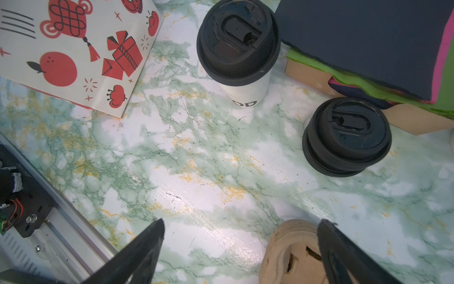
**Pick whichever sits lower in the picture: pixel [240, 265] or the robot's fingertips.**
Pixel [240, 265]

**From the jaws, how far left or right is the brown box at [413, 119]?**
21.8 cm to the right

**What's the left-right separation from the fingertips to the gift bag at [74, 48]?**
22.1 cm to the left

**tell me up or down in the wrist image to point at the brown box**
Up

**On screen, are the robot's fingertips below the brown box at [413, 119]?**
Yes

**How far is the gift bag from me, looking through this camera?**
21.4 cm

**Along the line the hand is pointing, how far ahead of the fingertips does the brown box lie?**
12.0 cm

